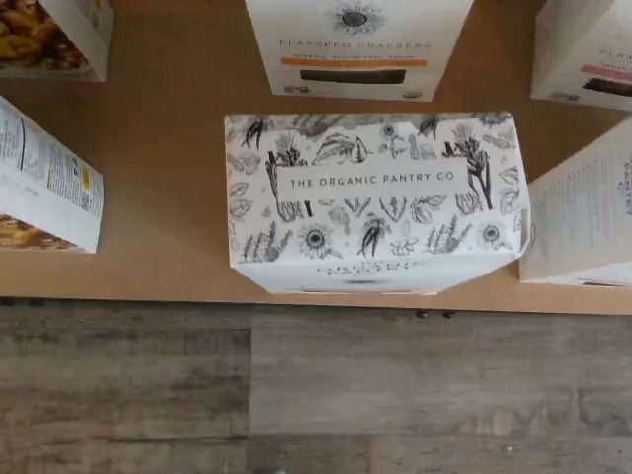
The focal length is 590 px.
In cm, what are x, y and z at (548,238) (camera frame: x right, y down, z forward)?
(13.7, -0.6, 36.5)

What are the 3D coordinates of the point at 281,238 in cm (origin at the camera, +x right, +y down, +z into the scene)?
(-1.7, -0.4, 24.1)

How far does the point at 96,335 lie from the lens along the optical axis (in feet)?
1.595

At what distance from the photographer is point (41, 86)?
43.8 cm

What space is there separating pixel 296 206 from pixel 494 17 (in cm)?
30.4

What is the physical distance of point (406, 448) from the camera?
0.472 m

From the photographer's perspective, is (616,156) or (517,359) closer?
(616,156)

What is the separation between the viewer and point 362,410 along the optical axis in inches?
18.77

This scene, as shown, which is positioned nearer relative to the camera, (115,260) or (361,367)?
(115,260)

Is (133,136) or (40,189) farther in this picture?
(133,136)

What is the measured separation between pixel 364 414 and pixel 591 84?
29.3 centimetres

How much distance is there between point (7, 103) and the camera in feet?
0.974

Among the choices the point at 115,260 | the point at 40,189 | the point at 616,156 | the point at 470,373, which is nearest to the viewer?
the point at 616,156

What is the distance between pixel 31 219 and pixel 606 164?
297 mm

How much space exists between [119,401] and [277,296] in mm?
168

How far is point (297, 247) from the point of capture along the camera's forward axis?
24.1 cm

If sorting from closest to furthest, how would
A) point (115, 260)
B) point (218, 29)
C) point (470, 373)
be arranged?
1. point (115, 260)
2. point (218, 29)
3. point (470, 373)

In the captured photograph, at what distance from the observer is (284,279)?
31.0 centimetres

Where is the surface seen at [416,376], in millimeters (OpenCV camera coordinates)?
(74, 104, 481)

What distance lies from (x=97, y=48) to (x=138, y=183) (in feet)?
0.317

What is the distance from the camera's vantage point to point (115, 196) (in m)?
0.427

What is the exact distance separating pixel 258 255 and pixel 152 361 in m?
0.281

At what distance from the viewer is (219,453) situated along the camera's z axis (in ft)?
1.546
